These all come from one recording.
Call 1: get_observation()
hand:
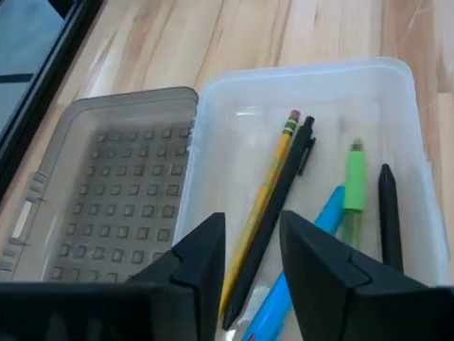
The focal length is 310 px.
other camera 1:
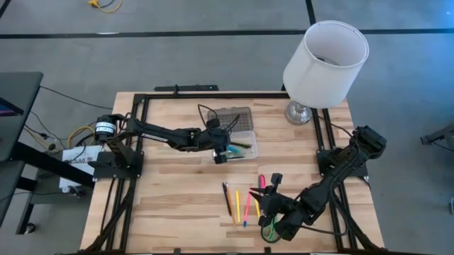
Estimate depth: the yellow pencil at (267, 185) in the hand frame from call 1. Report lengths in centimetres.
19.9

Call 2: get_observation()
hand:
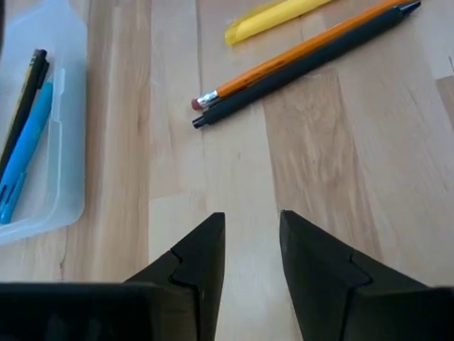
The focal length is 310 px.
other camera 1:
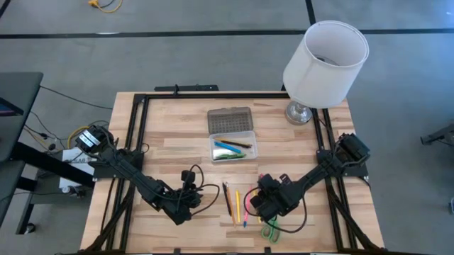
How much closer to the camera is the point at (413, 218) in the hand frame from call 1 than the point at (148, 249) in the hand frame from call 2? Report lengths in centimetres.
2.7

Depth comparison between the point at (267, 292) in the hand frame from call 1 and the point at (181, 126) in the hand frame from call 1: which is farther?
point at (181, 126) in the hand frame from call 1

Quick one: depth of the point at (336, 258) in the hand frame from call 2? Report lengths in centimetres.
6.9

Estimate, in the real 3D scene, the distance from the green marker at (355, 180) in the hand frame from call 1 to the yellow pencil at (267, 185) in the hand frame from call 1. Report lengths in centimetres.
5.4

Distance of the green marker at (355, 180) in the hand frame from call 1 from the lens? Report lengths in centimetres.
18.1

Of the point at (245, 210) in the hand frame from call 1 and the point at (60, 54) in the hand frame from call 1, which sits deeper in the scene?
point at (60, 54) in the hand frame from call 1

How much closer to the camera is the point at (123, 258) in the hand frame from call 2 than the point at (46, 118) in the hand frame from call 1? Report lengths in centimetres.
12.0

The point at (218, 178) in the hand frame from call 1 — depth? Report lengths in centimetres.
21.9

